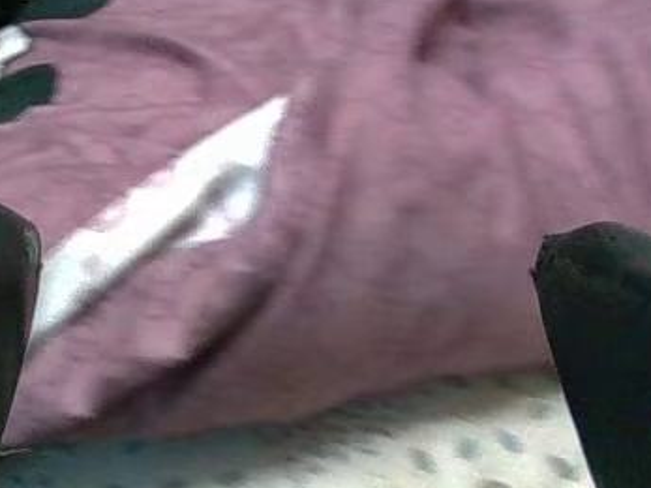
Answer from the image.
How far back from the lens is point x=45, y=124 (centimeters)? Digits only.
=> 28.1
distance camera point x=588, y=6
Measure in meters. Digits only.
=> 0.411
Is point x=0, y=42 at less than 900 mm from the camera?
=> yes
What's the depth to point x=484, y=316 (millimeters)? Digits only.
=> 216
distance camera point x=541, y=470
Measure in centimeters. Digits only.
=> 23.7
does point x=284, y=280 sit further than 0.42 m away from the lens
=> no
